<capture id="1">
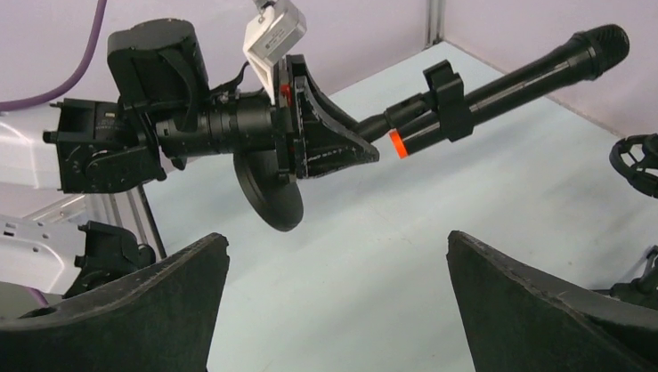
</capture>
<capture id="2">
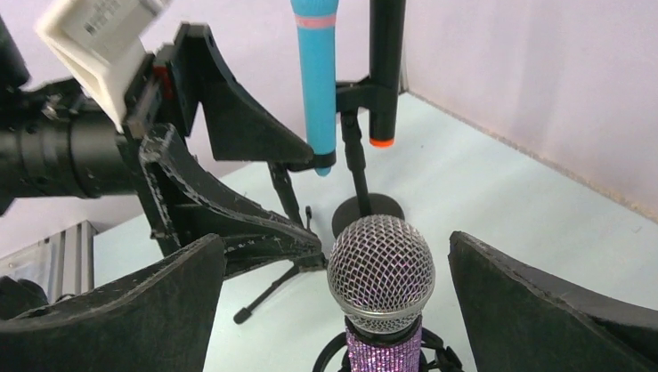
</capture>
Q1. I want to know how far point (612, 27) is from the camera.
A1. About 45.4 centimeters.

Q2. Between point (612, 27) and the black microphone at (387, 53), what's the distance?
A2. About 28.7 centimeters.

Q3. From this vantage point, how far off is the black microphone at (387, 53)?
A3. That's 40.8 centimeters.

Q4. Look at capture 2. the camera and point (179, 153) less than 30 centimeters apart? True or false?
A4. true

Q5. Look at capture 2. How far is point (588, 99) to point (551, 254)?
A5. Around 22.4 centimeters.

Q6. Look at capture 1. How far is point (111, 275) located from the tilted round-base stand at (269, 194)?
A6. About 20.7 centimeters apart.

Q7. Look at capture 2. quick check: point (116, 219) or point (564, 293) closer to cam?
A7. Point (564, 293) is nearer the lens.

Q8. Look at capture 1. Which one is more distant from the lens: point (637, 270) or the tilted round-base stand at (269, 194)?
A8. Point (637, 270), it's more distant.

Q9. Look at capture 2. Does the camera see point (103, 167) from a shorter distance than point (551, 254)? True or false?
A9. true

